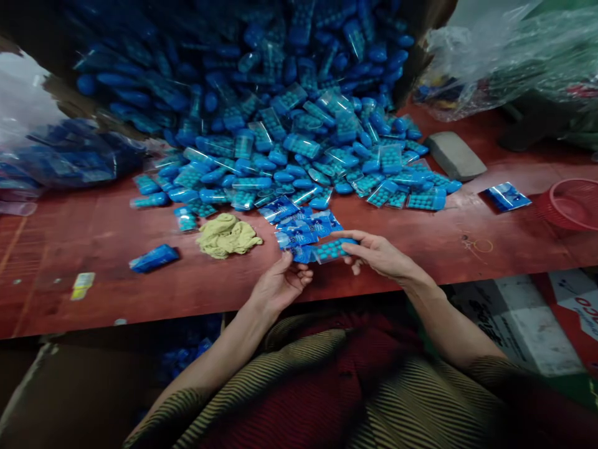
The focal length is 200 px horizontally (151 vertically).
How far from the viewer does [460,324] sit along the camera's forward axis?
0.750 feet

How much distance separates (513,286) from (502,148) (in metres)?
0.68

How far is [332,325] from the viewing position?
31.6cm

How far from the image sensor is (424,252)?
1.142ft

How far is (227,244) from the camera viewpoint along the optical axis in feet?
1.23

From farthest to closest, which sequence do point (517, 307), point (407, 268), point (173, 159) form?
point (517, 307) > point (173, 159) > point (407, 268)

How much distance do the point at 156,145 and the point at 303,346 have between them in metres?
0.61

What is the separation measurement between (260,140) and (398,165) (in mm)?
278

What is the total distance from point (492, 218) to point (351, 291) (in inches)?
13.52

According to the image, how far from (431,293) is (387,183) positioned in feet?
0.88

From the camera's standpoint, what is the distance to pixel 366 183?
1.262 feet

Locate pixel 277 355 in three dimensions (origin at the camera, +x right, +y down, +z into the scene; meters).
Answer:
(-0.026, 0.222, 0.256)

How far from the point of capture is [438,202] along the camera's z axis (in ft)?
1.18

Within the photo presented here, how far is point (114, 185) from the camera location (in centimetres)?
50.3

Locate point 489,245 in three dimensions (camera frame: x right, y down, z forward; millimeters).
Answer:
(361, 53, 330)

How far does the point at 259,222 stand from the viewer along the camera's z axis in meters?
0.41

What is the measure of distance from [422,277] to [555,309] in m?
0.88

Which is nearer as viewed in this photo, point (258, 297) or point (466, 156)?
point (258, 297)

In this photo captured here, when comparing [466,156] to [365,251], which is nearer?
[365,251]

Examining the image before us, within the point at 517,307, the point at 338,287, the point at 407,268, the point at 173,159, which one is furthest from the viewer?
the point at 517,307

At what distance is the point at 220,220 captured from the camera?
398 millimetres

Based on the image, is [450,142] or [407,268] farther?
[450,142]

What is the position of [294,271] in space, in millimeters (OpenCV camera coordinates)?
(-5, 105, 333)
